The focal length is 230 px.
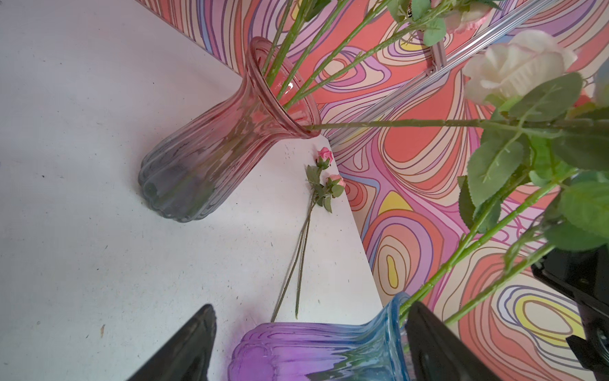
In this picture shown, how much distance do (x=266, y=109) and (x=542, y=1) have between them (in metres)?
0.93

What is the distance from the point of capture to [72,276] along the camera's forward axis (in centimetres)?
21.4

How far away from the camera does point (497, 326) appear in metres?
0.57

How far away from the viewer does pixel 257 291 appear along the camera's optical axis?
362 millimetres

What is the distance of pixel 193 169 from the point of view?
0.827 feet

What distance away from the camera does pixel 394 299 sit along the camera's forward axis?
20.6 centimetres

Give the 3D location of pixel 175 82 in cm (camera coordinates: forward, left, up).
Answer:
(40.4, 22.5, 17.7)

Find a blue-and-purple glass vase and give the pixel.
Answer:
[317, 359]

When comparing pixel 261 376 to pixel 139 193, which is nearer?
pixel 261 376

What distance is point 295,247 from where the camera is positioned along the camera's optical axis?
48.0 centimetres

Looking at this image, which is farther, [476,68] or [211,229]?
[211,229]

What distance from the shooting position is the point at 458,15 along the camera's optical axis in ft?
0.94

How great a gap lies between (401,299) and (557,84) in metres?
0.18

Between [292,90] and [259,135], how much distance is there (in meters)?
0.07

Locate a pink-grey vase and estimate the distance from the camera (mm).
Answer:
(221, 144), 239 mm

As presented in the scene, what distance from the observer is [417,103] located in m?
0.79

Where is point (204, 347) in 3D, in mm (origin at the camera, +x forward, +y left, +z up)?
(87, 37, -54)

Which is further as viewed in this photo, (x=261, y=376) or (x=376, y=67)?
(x=376, y=67)

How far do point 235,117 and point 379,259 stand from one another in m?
0.70
